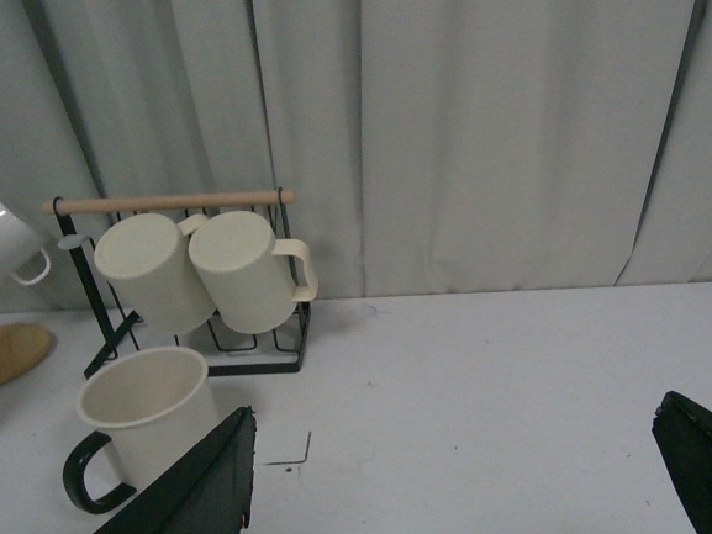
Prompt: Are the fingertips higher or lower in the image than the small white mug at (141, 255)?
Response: In the image, the fingertips appear lower than the small white mug at (141, 255).

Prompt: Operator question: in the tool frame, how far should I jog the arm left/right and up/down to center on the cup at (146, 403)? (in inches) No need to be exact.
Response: You'd move 9 inches left and 9 inches down.

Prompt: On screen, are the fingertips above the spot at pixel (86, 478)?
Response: Yes.

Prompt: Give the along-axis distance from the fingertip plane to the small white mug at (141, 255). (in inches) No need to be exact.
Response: Close to 12 inches.

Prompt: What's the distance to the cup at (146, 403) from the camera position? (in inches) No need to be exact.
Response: Estimated at 17 inches.

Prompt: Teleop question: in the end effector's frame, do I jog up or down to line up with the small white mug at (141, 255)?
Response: It's down in the gripper's frame.

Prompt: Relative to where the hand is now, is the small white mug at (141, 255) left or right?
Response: Confirmed: left.

